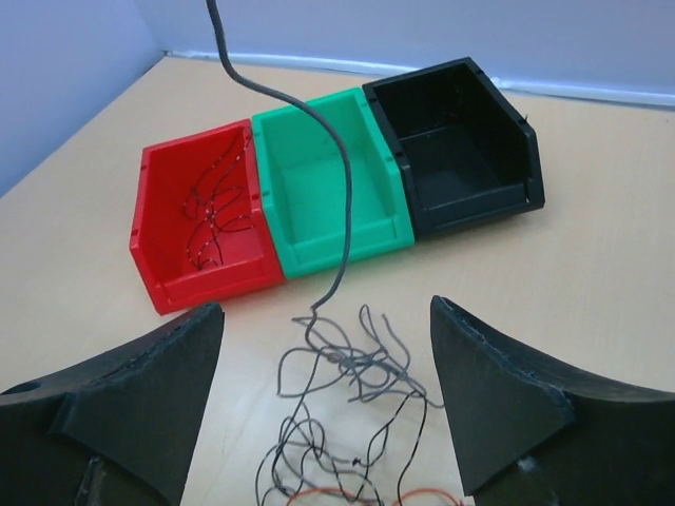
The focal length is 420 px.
TCP proximity winner the red open-fronted plastic bin located at (203, 247) vs the black bin located at (462, 147): the red open-fronted plastic bin
